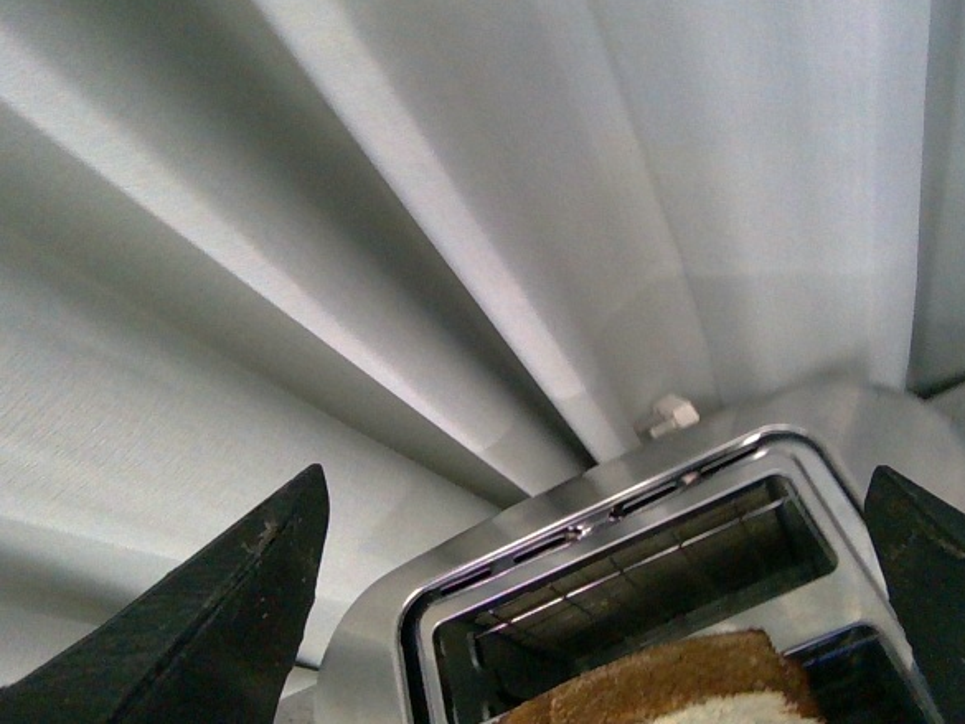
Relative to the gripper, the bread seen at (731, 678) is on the right.
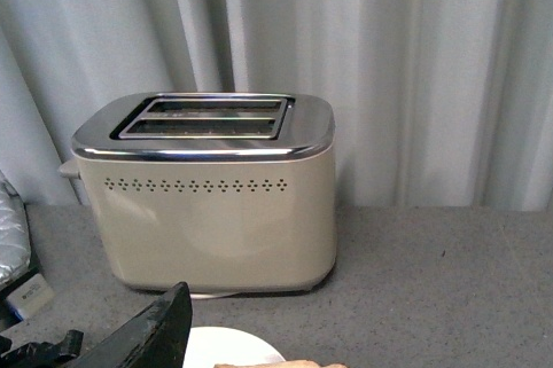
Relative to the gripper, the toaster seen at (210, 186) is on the left.
